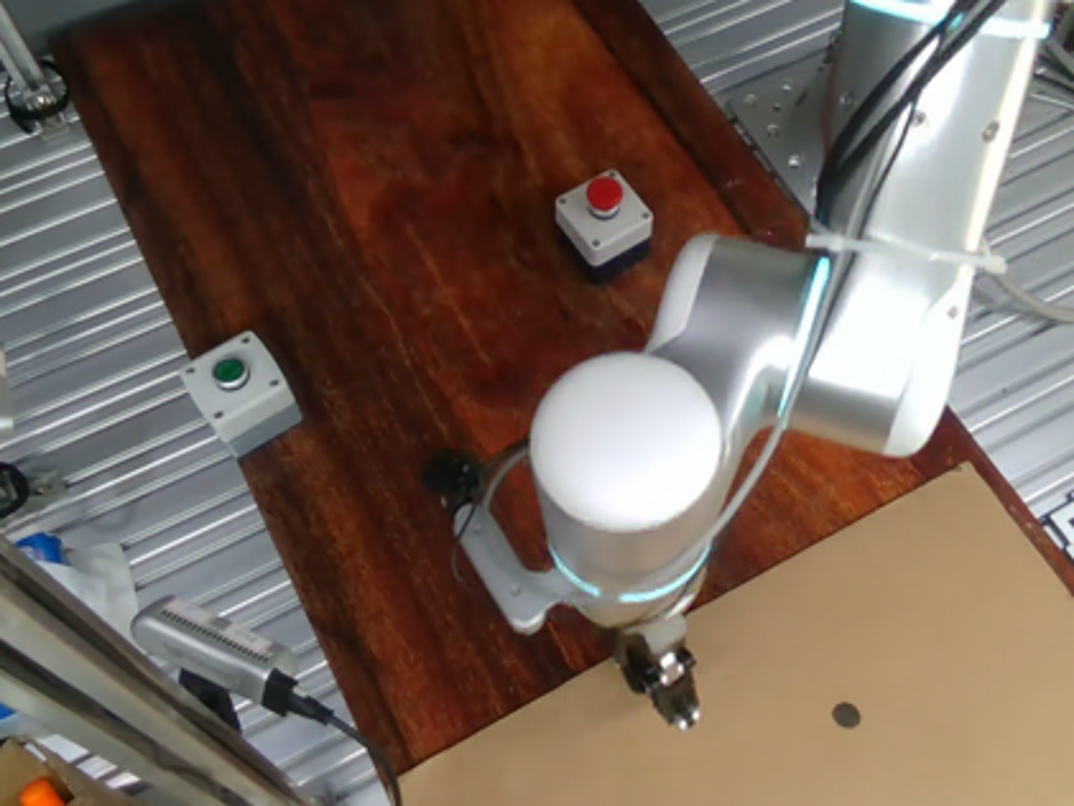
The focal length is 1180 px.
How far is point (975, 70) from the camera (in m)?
0.56
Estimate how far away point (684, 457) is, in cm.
53.6
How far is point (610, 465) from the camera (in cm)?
53.4
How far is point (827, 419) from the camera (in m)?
0.64
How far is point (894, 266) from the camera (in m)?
0.60
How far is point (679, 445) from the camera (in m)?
0.54
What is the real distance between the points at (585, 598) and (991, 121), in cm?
34.1
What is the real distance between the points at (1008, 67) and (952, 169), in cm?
5.4
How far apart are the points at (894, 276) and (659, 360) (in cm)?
14.0
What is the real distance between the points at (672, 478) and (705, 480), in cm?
2.1
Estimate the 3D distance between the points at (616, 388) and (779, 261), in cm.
15.5
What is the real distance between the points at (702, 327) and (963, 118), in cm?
16.5
